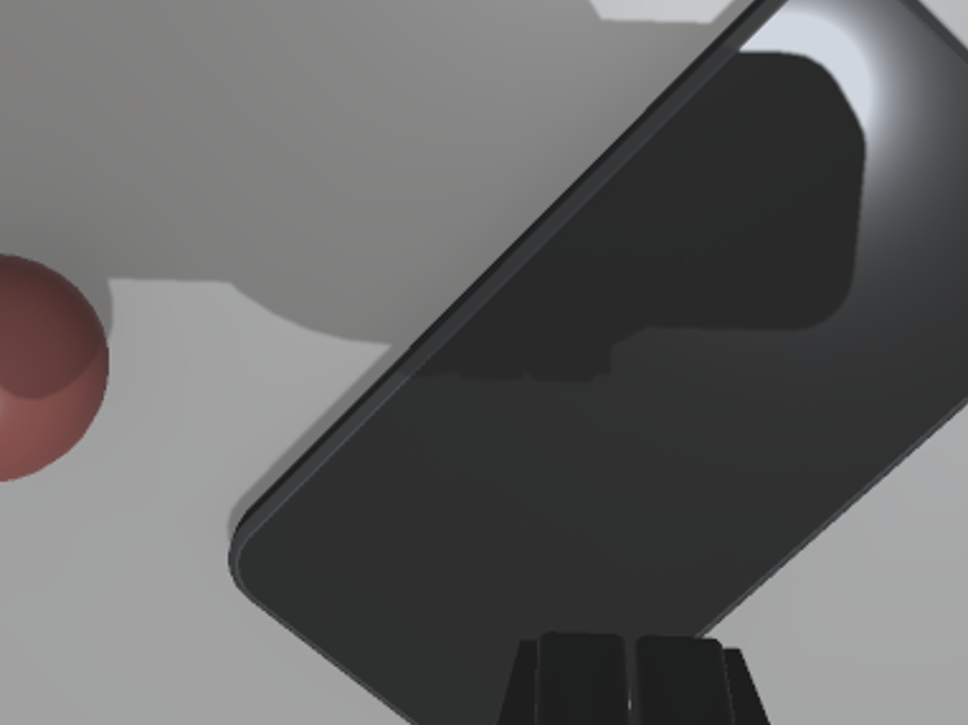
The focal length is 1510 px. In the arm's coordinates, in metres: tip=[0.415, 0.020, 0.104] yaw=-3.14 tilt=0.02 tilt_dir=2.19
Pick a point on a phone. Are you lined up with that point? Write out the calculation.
Phone: at (687, 356)
Where the gripper would land: (607, 424)
Gap right in the image ≈ 0.011 m
Gap up in the image ≈ 0.012 m
Image right, in the arm's axes = (cos(yaw), sin(yaw)) = (cos(-3.14), sin(-3.14)) = (-1.000, -0.002)
Image up, in the arm's axes = (-sin(yaw), cos(yaw)) = (0.002, -1.000)
Move = gap right × image right + gap up × image up = 0.011 × (-1.000, -0.002) + 0.012 × (0.002, -1.000) = (-0.011, -0.012) m
Goal = tip + move = (0.415, 0.020) + (-0.011, -0.012) = (0.404, 0.008) m
Length of the move = √((-0.011)² + (-0.012)²) = 0.016 m
Lined up (within 0.02 m)? 0.016 < 0.02, so yes
